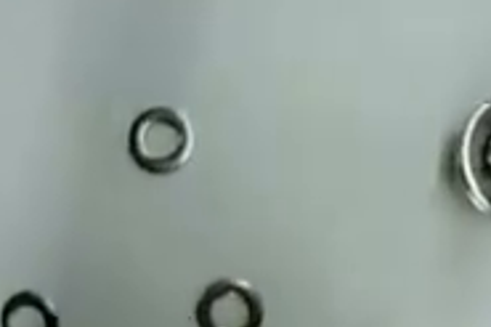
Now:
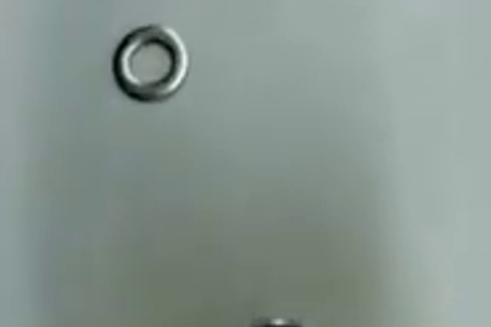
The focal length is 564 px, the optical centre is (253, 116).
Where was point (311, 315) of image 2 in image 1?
out of view
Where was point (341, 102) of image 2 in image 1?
out of view
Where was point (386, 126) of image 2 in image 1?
out of view
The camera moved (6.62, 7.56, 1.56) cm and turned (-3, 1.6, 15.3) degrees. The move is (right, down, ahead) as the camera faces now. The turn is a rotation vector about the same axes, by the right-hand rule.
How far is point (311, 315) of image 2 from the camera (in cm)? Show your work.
Same point in image 1: out of view, so can't triangulate
Depth by eye ≈ 12.7 cm
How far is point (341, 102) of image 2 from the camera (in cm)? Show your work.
Same point in image 1: out of view, so can't triangulate
Depth by eye ≈ 13.6 cm
